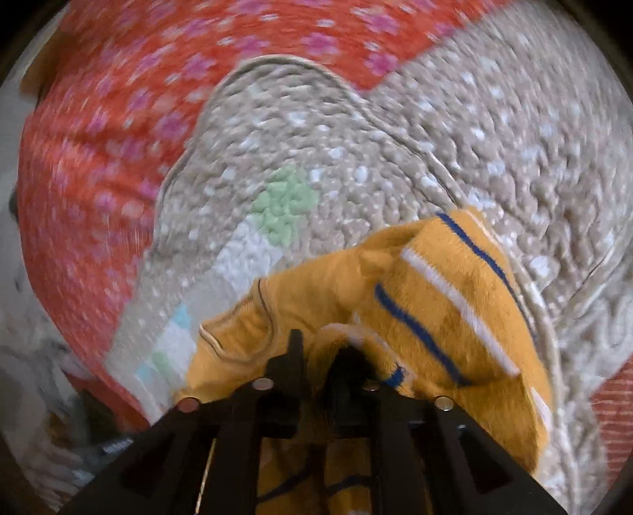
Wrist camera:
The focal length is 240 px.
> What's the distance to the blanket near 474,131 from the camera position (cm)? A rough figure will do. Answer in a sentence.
The blanket near 474,131 sits about 12 cm away.
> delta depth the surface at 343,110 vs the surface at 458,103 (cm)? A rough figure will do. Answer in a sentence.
The gap is 5 cm.
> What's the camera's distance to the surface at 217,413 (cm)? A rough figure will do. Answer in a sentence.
It's about 6 cm away.
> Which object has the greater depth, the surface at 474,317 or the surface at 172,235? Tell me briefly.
the surface at 172,235
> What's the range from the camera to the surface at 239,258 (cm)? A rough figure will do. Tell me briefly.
Approximately 28 cm.
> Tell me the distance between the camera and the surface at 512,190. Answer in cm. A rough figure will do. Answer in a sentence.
The surface at 512,190 sits about 10 cm away.
